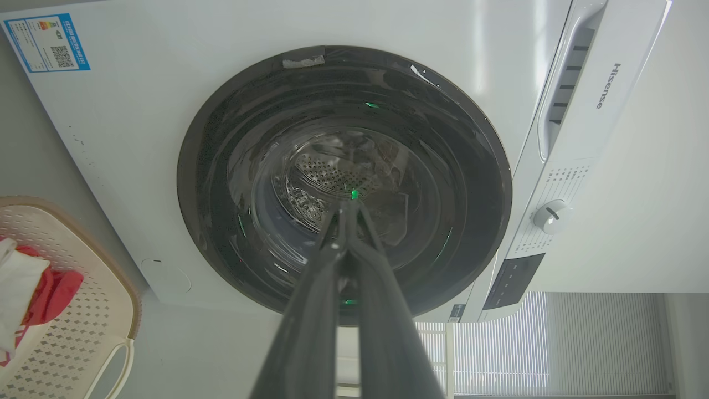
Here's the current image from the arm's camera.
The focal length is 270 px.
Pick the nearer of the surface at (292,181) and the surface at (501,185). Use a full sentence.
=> Looking at the surface at (292,181) and the surface at (501,185), the camera sits closer to the surface at (501,185).
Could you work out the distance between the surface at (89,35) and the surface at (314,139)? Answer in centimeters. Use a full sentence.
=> The Euclidean distance from the surface at (89,35) to the surface at (314,139) measures 33 centimetres.
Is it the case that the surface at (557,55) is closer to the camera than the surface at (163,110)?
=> yes
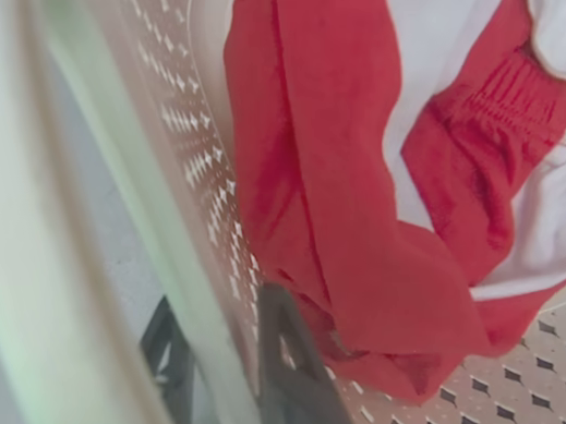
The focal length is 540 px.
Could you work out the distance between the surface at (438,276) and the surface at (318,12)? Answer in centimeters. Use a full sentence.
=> The Euclidean distance from the surface at (438,276) to the surface at (318,12) measures 9 centimetres.
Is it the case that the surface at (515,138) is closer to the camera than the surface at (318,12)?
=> no
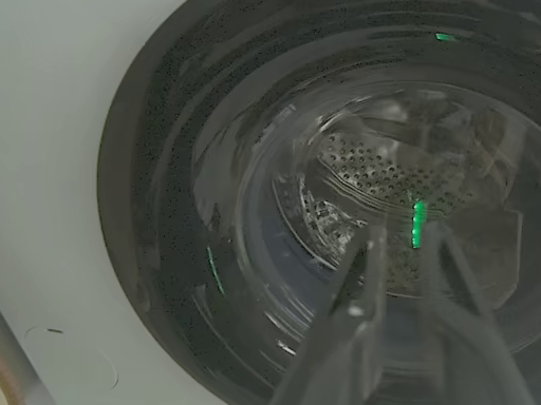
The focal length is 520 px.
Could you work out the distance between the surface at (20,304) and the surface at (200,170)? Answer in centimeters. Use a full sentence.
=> The Euclidean distance from the surface at (20,304) to the surface at (200,170) measures 32 centimetres.
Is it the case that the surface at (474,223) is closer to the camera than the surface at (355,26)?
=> no
